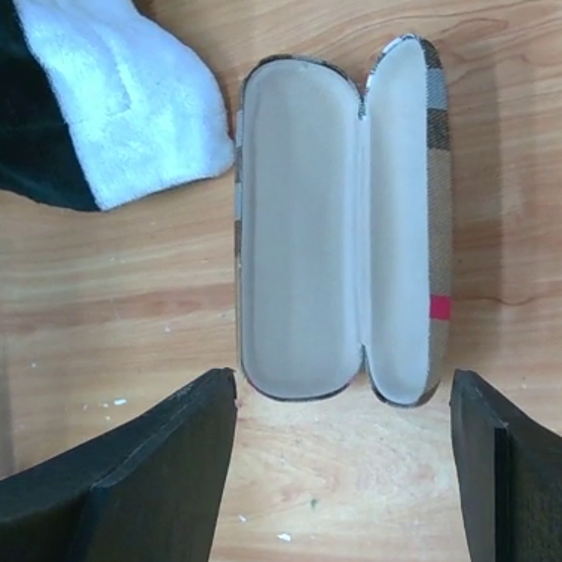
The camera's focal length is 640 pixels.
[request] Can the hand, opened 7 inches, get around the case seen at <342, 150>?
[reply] yes
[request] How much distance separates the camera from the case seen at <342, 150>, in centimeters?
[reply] 30.9 centimeters
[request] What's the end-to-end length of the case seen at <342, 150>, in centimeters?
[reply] 15.2 centimeters
